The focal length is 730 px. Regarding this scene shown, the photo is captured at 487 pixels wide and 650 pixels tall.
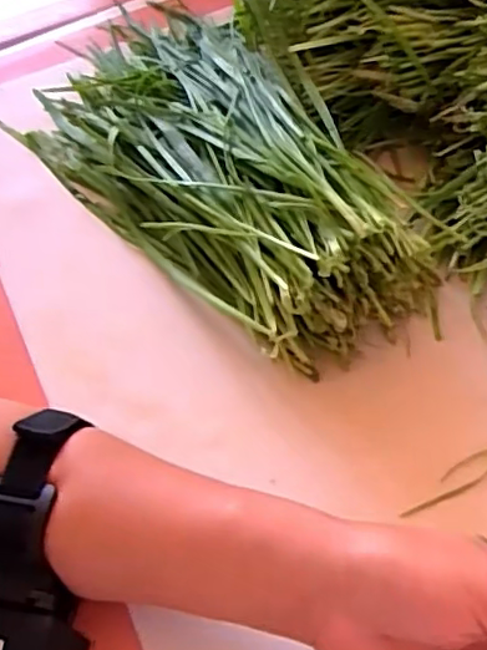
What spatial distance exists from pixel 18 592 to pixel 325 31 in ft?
1.212

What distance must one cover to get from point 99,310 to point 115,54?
23.2 centimetres

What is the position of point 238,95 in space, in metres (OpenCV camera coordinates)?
(-0.003, -0.147, 0.456)

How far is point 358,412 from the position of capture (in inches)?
16.38

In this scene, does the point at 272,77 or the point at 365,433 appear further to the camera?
the point at 272,77

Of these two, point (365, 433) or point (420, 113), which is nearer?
point (365, 433)

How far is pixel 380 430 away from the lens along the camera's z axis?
41.1 centimetres

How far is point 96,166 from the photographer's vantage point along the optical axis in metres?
0.501

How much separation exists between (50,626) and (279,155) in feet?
0.859

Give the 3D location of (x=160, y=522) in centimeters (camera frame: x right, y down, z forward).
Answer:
(-3.5, 8.3, 32.5)

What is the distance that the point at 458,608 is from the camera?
282 mm

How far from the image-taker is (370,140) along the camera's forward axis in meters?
0.498

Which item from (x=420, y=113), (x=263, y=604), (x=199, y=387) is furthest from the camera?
(x=420, y=113)

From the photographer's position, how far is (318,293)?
15.10 inches

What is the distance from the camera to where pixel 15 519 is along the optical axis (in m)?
0.335

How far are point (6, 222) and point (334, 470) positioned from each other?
10.89 inches

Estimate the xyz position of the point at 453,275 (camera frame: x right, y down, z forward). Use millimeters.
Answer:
(131, -31, 448)

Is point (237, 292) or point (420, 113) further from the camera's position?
point (420, 113)

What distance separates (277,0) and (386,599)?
388mm

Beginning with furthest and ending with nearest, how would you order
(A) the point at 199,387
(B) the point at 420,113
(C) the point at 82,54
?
(C) the point at 82,54, (B) the point at 420,113, (A) the point at 199,387

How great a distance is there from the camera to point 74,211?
1.641 ft

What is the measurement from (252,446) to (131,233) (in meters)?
0.167

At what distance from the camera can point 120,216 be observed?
1.622 ft
